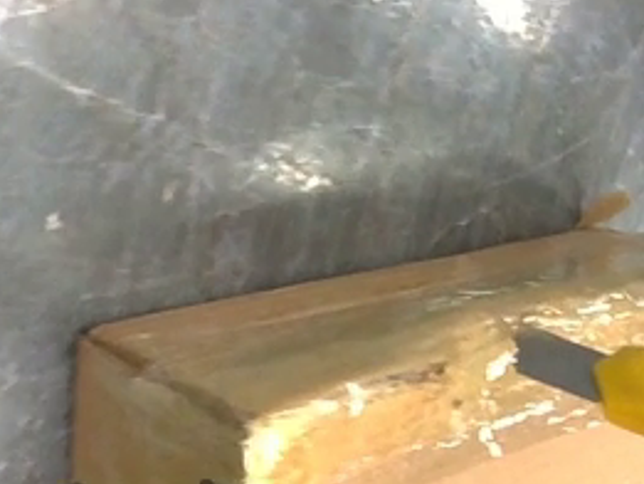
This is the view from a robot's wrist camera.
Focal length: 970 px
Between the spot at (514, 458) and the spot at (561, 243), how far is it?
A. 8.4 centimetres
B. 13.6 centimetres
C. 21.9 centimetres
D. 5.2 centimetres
A

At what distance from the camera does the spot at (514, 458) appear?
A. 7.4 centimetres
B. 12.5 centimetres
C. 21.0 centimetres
C

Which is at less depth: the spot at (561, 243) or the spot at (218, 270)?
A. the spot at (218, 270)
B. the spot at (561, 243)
A

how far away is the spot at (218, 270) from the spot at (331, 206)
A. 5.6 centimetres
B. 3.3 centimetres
B

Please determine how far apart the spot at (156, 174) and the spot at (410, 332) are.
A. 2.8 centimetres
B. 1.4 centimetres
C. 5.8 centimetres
C

